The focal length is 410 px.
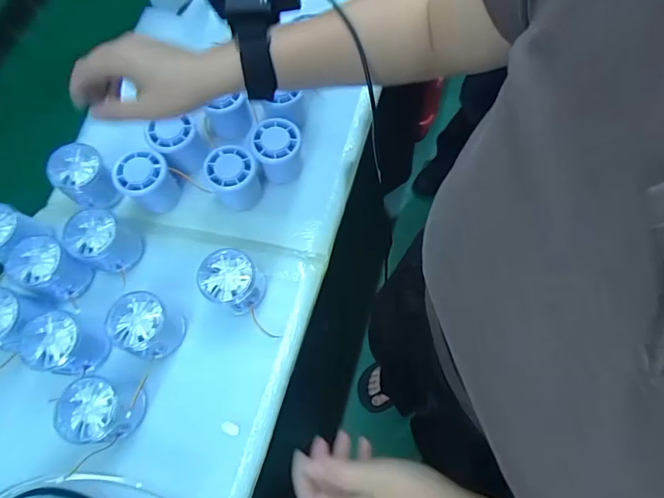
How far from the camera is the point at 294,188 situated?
49.4 centimetres

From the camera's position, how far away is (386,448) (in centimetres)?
100.0

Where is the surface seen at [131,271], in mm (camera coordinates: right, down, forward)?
(-220, 25, 450)

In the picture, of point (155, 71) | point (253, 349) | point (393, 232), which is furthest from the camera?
point (393, 232)

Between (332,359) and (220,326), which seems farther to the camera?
(332,359)

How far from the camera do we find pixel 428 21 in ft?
1.006

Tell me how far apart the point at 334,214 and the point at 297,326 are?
0.136 meters

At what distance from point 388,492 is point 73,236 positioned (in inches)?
14.72

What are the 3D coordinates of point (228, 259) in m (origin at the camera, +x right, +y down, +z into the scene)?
(-0.105, 0.011, 0.416)

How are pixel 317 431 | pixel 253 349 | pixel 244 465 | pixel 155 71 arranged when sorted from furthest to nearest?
pixel 317 431, pixel 253 349, pixel 244 465, pixel 155 71

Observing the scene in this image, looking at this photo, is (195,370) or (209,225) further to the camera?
(209,225)

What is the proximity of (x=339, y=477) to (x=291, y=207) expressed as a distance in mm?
300

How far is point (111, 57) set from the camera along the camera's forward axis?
12.06 inches

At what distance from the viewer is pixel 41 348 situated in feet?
1.240

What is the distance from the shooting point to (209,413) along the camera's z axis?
1.341 ft

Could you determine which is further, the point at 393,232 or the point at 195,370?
the point at 393,232

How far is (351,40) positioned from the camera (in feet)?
1.047

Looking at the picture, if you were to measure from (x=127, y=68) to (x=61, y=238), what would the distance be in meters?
0.201

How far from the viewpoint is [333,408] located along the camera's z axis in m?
1.065

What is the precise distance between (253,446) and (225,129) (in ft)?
1.198

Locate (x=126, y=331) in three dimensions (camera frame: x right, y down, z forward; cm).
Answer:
(-19.4, 7.8, 38.7)

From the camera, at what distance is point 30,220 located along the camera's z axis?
44.4 centimetres

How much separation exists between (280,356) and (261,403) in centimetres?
4.9
